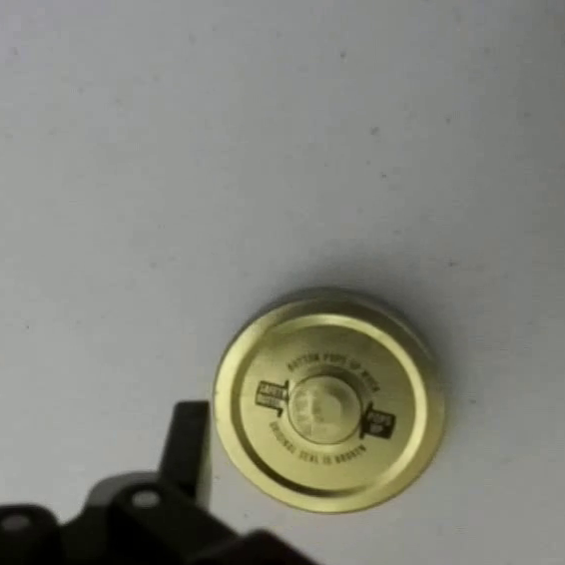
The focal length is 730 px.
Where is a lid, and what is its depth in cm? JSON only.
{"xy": [328, 478], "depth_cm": 20.8}
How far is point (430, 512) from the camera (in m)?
0.217
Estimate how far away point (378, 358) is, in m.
0.198
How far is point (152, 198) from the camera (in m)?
0.204
